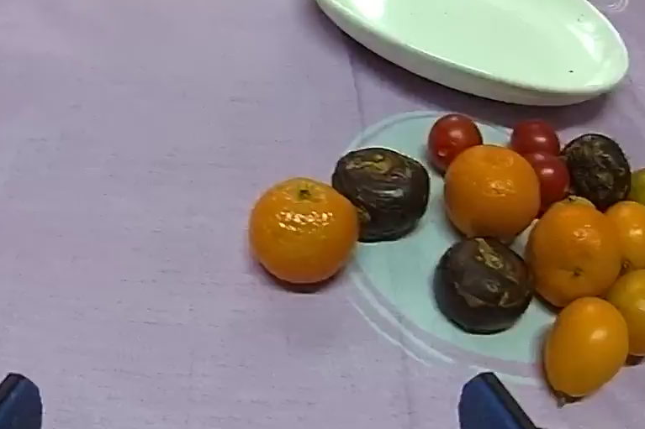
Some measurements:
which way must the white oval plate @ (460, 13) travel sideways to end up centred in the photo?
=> Left.
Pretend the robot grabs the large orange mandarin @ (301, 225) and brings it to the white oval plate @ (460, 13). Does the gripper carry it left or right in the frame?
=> Right.
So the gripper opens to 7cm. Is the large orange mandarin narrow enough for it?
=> Yes.
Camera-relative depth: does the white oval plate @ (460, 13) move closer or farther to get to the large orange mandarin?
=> Closer.
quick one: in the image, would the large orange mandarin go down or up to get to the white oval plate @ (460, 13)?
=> Up.
